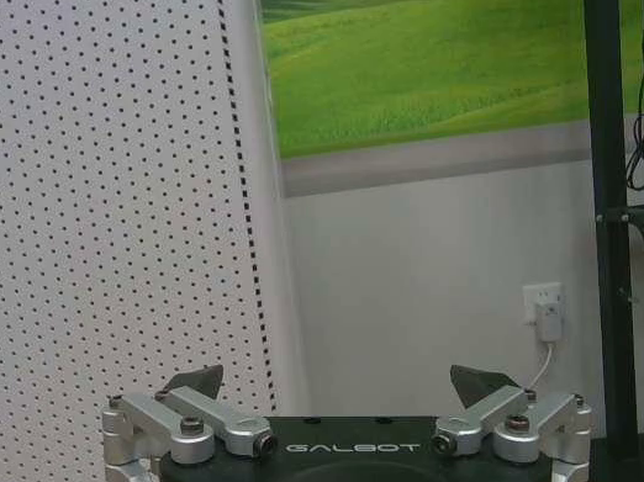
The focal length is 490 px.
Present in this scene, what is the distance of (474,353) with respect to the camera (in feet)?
3.54

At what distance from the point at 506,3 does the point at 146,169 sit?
861mm

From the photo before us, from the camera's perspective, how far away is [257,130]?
21.54 inches

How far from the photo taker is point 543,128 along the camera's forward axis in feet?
3.42

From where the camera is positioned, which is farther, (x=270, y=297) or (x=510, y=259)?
(x=510, y=259)

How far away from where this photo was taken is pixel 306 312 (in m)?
1.07

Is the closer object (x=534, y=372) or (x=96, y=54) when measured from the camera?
(x=96, y=54)

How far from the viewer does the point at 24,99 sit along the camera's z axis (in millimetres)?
527

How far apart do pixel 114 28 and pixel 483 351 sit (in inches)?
36.90

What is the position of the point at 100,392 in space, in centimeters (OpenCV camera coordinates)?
(-25.8, 17.7, 55.0)

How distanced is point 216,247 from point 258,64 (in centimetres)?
21.4

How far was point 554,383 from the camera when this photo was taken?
108.2 cm

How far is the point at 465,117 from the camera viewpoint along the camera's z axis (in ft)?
3.42

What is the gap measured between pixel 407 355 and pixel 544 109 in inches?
23.85

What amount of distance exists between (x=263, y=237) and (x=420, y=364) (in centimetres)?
67.0

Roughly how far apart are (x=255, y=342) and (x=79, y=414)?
0.751 ft

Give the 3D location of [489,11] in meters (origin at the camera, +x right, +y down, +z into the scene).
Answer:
(0.346, -0.474, 1.025)

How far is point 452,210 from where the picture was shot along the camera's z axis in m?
1.06

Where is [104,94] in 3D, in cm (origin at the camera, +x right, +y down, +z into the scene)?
(-23.6, -15.9, 52.6)

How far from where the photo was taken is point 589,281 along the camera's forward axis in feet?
3.49

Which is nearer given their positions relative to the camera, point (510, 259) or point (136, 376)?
point (136, 376)
